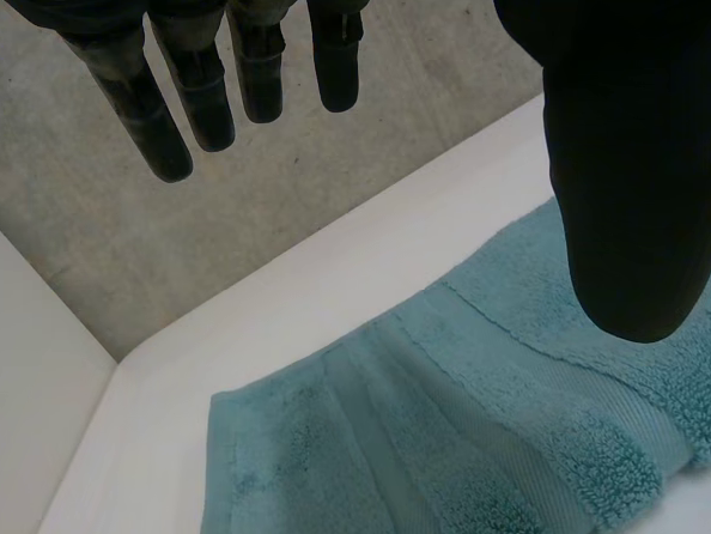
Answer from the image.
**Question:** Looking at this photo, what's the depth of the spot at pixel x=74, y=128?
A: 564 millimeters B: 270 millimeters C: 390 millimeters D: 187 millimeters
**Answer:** A: 564 millimeters

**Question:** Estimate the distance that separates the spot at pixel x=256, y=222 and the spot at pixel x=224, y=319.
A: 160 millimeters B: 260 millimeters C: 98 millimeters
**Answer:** A: 160 millimeters

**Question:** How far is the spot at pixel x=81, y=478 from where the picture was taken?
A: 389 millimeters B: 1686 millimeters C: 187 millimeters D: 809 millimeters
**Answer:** A: 389 millimeters

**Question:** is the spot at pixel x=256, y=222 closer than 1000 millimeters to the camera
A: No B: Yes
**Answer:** B: Yes

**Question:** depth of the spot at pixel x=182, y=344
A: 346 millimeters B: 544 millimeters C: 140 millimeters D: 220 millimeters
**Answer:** B: 544 millimeters

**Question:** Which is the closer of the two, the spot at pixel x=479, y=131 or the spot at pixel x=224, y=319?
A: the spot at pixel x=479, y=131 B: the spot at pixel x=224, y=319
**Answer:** B: the spot at pixel x=224, y=319

